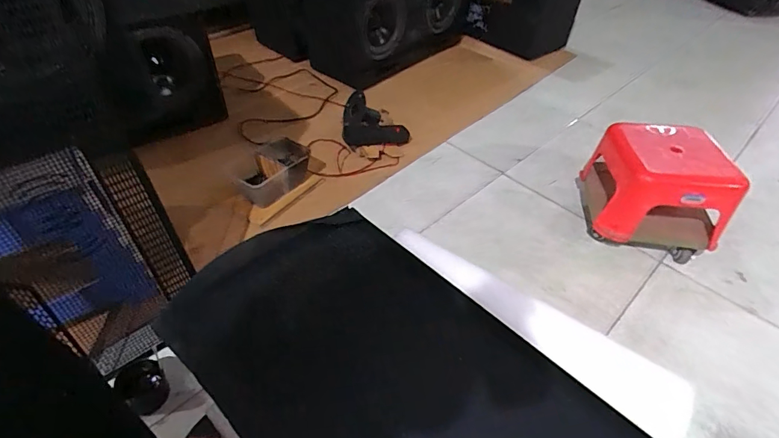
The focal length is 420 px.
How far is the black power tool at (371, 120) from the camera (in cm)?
113.0
